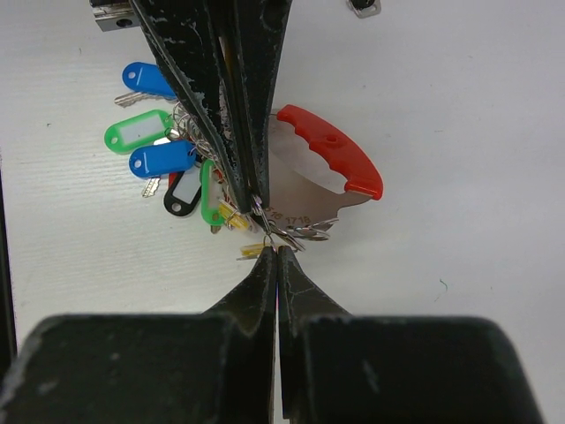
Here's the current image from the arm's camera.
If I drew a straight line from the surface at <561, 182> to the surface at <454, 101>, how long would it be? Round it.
5 inches
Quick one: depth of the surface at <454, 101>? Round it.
11 inches
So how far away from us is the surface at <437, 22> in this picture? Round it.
11 inches
